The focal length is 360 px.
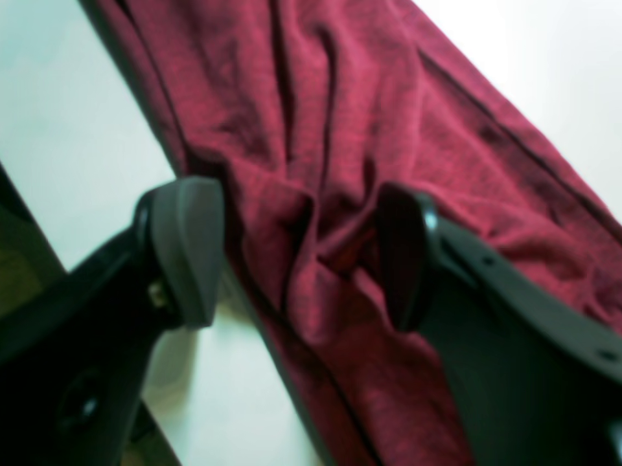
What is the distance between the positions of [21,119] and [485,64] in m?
0.21

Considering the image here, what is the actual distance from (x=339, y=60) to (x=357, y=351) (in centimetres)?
10.7

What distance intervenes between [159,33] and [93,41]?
3.4cm

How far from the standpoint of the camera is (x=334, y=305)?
12.5 cm

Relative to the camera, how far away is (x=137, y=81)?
0.15 m

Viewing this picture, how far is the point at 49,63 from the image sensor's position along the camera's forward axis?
0.16 metres

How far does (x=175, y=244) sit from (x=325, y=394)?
0.267 feet

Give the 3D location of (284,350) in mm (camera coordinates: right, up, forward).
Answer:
(-10, -45, 135)

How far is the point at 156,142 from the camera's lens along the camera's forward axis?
0.504 ft

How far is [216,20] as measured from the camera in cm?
14.3

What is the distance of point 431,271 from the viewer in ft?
0.26

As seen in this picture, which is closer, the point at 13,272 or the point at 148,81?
the point at 148,81

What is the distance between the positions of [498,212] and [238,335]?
109 mm

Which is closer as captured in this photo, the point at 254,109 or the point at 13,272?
the point at 254,109

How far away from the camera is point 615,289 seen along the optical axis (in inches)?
5.09

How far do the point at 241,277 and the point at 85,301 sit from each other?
0.256 feet

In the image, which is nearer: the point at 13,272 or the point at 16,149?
the point at 16,149

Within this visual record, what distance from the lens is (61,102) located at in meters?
0.15

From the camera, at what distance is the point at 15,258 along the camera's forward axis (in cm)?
84.6

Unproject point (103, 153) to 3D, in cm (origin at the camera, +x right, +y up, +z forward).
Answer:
(-9.2, 3.5, 15.3)

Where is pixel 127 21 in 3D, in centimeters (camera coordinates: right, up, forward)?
(-8.0, 9.3, 15.2)
